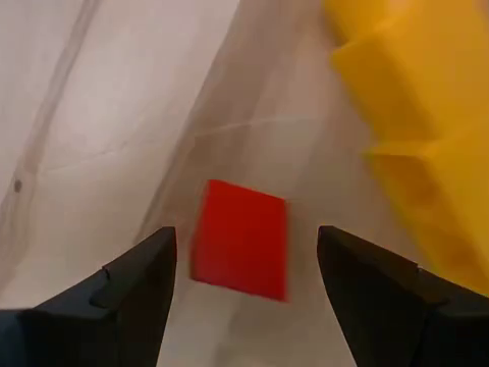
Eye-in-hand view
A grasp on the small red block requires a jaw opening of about 32mm.
